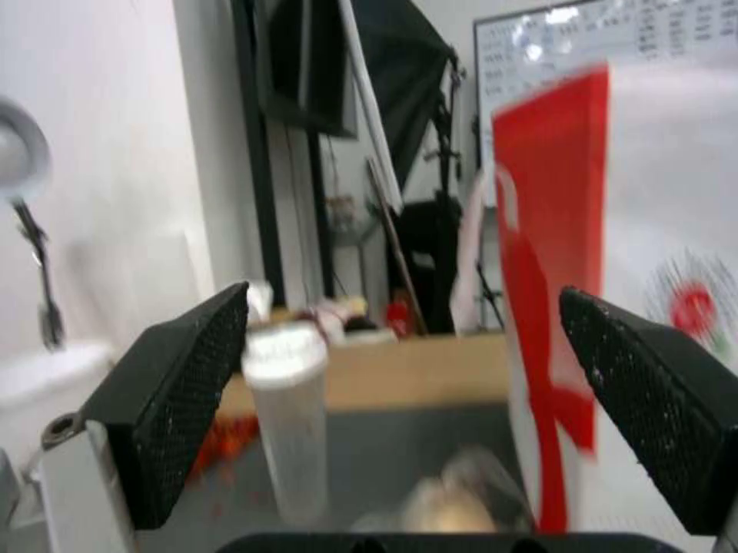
How far does the camera sit from the surface at column 332, row 274? Report lengths in cm. 152 centimetres.
What distance separates the surface at column 566, row 230 from the camera? Report lengths in cm. 21 centimetres.
Estimate how far from the lens the surface at column 671, row 351 is. Report lengths in cm. 8 centimetres.
Please give distance of the surface at column 499, row 403 from the surface at column 332, row 274. Report lengths in cm. 103 centimetres.
